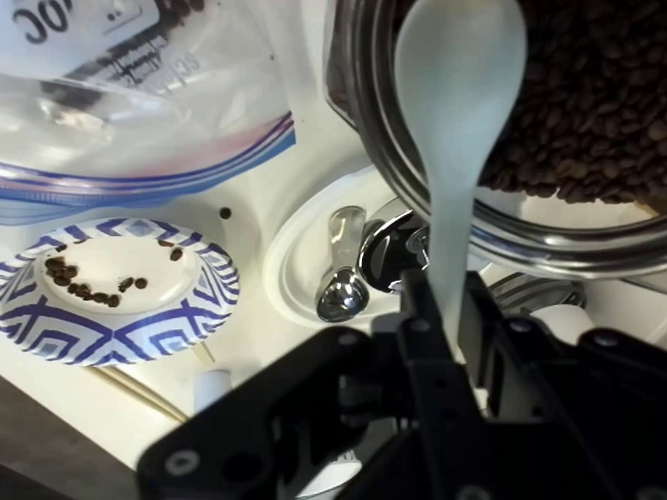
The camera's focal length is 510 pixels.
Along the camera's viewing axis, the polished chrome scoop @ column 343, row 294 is 43.7 centimetres out.
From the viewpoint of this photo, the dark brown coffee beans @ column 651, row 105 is 20.3 centimetres away.
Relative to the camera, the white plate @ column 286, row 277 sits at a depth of 40.7 centimetres.
